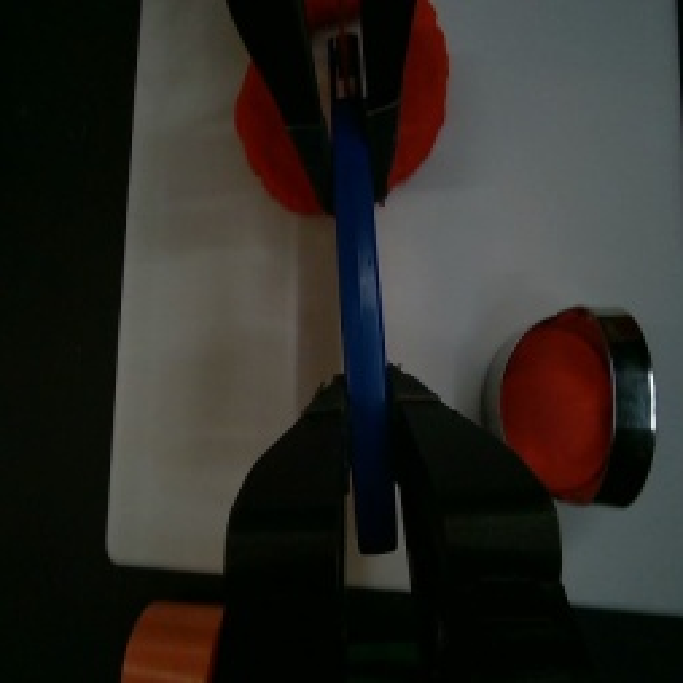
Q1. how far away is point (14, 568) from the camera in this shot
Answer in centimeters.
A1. 21.3

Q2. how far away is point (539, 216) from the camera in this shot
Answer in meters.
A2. 0.201

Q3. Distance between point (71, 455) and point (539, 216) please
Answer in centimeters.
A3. 25.1

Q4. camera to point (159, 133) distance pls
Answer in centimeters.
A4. 23.2

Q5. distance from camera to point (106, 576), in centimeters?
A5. 20.7

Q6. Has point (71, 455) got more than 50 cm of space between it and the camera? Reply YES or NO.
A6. NO.

